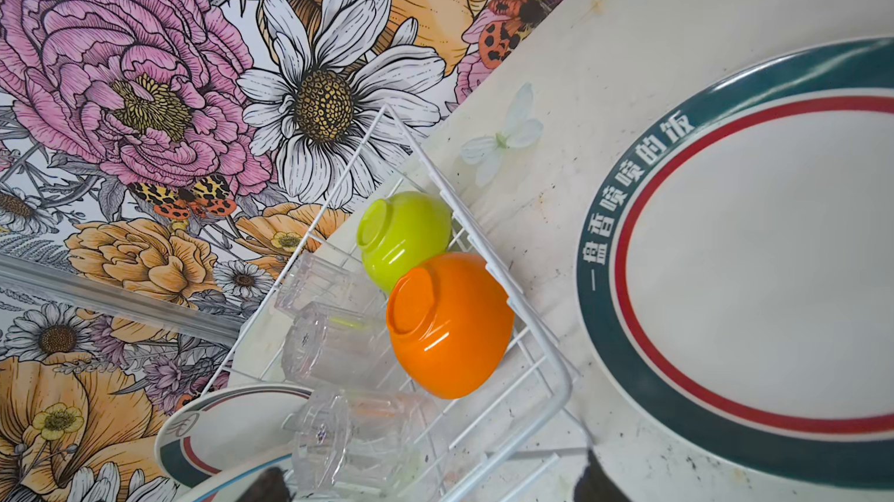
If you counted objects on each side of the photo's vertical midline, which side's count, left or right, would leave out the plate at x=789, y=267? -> left
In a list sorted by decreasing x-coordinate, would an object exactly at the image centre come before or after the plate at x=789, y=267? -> after
